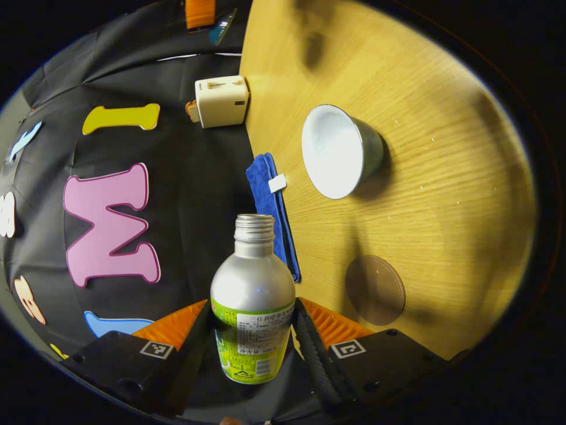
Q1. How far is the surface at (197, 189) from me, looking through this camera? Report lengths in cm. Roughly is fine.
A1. 50 cm

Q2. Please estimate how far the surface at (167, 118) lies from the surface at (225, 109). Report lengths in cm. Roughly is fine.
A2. 21 cm

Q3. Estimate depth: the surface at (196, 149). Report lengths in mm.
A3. 517 mm

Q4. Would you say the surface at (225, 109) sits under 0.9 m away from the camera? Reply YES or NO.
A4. YES

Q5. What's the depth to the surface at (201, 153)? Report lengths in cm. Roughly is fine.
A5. 52 cm

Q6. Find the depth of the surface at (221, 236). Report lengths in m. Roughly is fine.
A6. 0.51 m

